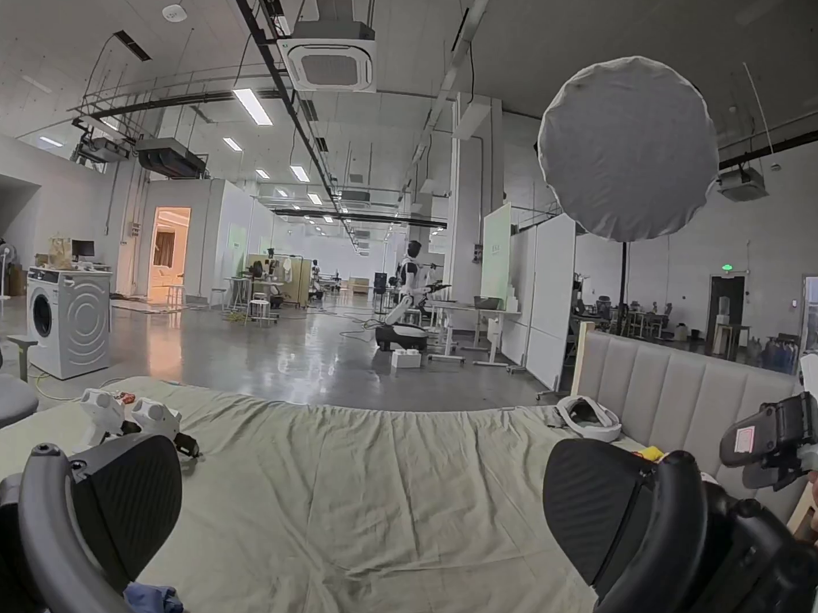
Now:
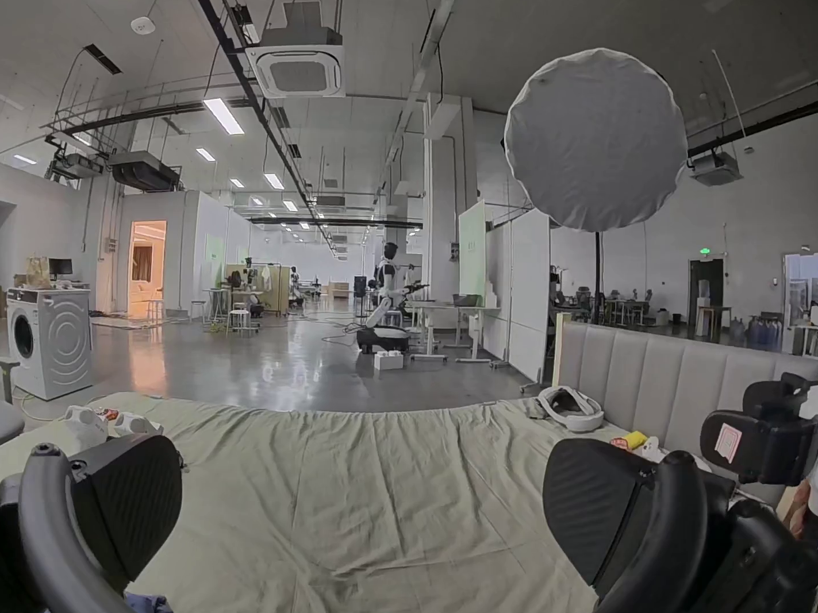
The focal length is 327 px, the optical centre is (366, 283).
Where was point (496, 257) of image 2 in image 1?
[520, 261]
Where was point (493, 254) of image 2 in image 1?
[517, 258]
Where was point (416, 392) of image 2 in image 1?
[432, 392]
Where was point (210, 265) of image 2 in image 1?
[232, 253]
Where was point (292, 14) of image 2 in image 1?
[325, 8]
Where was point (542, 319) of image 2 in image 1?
[563, 326]
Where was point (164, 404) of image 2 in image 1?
[181, 391]
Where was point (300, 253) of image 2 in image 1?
[322, 246]
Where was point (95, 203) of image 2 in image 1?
[120, 187]
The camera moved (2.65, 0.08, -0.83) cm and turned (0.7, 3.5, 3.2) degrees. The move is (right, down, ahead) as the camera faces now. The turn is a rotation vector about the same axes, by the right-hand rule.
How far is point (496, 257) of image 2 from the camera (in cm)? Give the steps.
Match in image 1: (520, 261)
Lens distortion: too large to triangulate
Depth ≈ 419.2 cm
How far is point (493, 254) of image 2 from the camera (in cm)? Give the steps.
Match in image 1: (517, 258)
Lens distortion: too large to triangulate
Depth ≈ 434.1 cm
